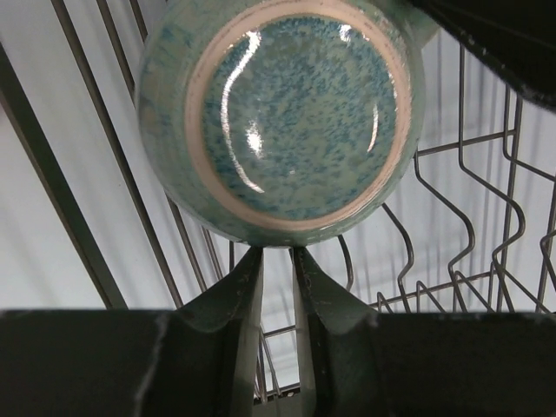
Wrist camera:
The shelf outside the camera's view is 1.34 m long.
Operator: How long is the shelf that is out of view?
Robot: The shelf is 1.34 m long.
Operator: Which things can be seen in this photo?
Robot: A glazed piece of pottery, a wire rack, a pale surface behind the rack and dark gripper jaws are in view.
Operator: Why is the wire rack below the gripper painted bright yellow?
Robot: The wire rack isn't bright yellow; it looks dark grey or brown.
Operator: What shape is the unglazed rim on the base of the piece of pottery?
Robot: It is a round ring.
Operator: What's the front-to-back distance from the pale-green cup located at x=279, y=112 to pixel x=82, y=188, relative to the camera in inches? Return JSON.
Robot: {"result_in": 4}
